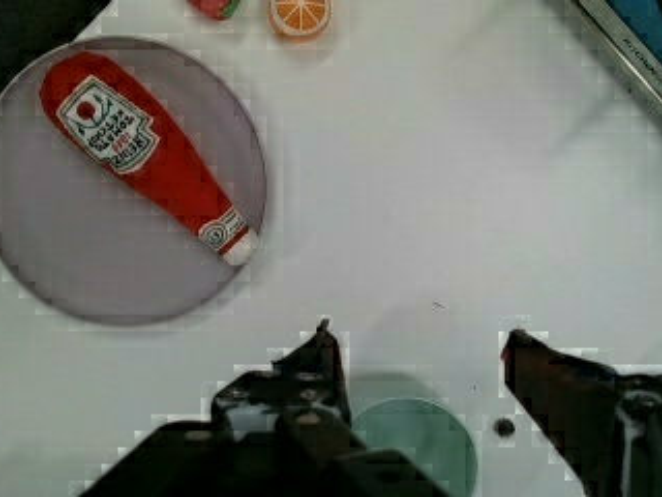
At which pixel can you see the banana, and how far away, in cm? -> No banana in view
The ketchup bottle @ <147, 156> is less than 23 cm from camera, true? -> No
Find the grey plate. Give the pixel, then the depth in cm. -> <61, 270>, 51.3 cm
